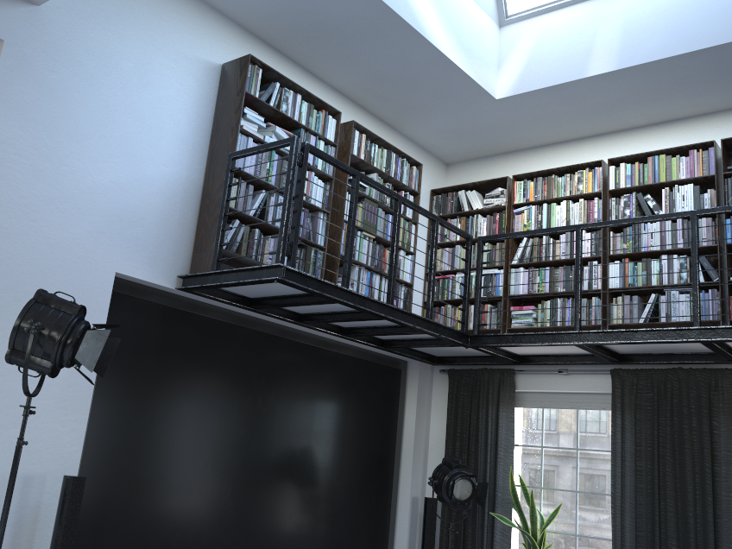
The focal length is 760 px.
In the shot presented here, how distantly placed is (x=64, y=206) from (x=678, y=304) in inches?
176

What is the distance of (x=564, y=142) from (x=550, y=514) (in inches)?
131

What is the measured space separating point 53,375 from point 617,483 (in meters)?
4.36

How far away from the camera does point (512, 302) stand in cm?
687

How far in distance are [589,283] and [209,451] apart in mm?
3342

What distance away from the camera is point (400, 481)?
7.07m

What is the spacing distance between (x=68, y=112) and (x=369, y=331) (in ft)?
9.29

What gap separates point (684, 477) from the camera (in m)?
5.74

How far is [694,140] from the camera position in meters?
6.43

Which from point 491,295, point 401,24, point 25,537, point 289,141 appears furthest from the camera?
point 491,295

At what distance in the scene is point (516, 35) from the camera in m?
6.52

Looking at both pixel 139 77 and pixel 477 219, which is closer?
pixel 139 77

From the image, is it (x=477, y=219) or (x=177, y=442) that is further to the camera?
(x=477, y=219)

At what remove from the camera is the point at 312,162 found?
5.83m

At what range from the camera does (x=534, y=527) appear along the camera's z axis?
6367 millimetres

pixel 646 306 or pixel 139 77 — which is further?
pixel 646 306

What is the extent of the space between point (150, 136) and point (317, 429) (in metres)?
2.69

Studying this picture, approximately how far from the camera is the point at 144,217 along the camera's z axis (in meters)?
4.90

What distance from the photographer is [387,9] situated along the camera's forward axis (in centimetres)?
535

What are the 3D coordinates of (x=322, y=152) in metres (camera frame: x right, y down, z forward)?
(-0.28, -0.79, 4.92)

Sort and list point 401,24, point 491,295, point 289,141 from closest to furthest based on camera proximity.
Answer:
point 289,141, point 401,24, point 491,295

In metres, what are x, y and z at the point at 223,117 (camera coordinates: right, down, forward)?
(-1.01, -1.11, 5.36)

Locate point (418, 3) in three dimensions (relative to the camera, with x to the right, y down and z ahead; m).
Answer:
(0.39, -2.01, 5.61)
